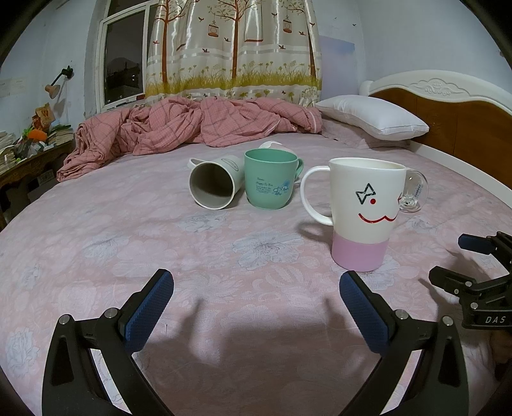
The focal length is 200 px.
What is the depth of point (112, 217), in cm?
29.8
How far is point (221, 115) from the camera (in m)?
0.926
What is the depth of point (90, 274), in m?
0.168
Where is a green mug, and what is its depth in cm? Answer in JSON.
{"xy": [272, 171], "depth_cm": 28.8}
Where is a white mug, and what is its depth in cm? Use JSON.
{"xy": [216, 181], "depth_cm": 37.3}
